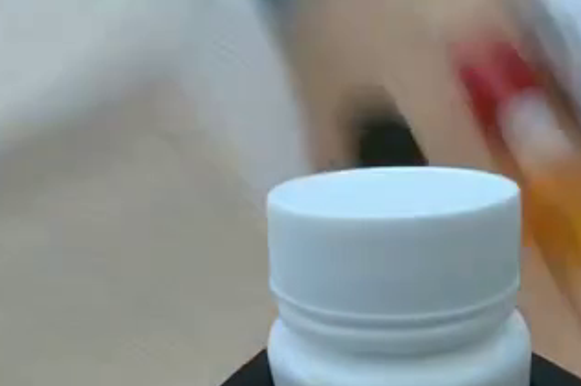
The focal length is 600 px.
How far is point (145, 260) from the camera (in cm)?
17.6
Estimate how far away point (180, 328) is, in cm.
20.9
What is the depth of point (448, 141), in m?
0.40
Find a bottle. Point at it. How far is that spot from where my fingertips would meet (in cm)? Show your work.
Where the fingertips would meet: pixel (386, 364), depth ~ 11.0 cm
Bottle: pixel (394, 364), depth ~ 7.6 cm
Ahead = object depth - fingertip depth = 7.6 - 11.0 = -3.4 cm
Right of the fingertips ~ -0.2 cm
Down from the fingertips ~ -0.6 cm
Distance = sqrt(ahead**2 + right**2 + down**2) = sqrt((-3.4)**2 + (-0.2)**2 + (-0.6)**2) = 3.5 cm
